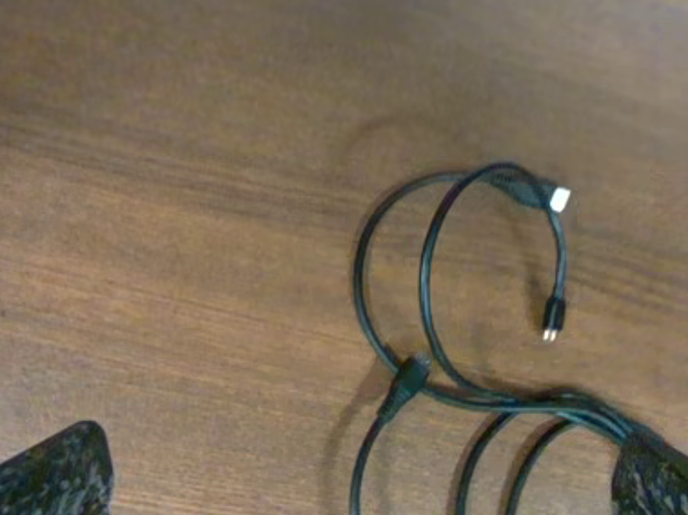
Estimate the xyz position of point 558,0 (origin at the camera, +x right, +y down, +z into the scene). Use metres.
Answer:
(0.172, -0.206, 0.460)

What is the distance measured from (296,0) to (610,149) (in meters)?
0.254

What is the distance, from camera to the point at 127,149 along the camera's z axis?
373 mm

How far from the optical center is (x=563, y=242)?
37.7cm

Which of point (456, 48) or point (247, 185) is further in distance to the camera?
point (456, 48)

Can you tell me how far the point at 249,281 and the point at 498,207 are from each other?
17.2 cm

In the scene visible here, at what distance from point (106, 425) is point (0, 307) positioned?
0.291 feet

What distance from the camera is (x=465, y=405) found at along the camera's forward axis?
1.118ft

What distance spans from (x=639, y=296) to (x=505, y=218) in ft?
0.347

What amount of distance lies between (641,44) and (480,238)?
0.231m

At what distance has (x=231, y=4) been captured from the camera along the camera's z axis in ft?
1.365

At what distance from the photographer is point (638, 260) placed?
0.397 metres

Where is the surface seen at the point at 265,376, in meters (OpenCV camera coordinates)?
(-0.044, 0.068, 0.342)

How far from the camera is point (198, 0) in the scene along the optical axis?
1.356ft

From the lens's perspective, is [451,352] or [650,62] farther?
[650,62]

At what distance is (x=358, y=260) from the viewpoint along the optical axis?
368 mm

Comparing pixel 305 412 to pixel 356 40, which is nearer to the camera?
pixel 305 412

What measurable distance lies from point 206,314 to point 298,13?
226 mm

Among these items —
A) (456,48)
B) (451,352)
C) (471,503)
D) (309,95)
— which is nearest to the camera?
(471,503)

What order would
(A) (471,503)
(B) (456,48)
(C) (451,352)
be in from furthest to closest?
1. (B) (456,48)
2. (C) (451,352)
3. (A) (471,503)

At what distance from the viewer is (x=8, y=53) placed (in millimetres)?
382

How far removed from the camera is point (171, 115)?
15.10 inches

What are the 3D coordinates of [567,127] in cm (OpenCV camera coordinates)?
(16.4, -9.5, 42.3)
